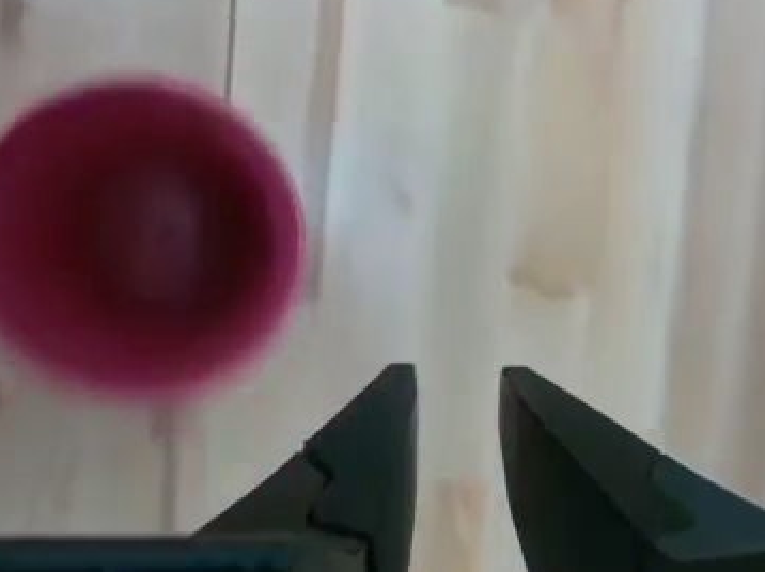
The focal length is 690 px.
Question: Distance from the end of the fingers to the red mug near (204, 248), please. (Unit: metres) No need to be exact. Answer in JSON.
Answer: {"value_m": 0.19}

